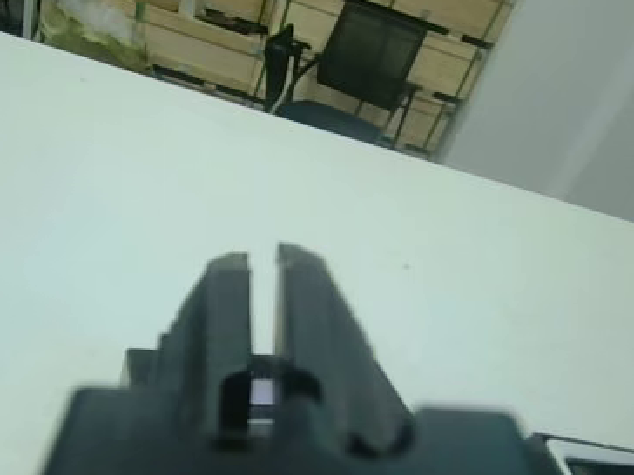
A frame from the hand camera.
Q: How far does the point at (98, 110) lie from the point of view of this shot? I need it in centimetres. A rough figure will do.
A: Approx. 51 centimetres.
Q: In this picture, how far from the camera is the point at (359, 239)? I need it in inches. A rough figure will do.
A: Approx. 17 inches.
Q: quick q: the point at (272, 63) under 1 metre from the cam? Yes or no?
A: No.
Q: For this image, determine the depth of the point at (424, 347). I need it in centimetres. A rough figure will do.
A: Approx. 31 centimetres.
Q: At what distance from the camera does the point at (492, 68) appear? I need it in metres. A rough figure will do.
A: Approx. 2.66 metres.
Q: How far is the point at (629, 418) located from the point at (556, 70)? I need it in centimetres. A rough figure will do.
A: Approx. 262 centimetres.
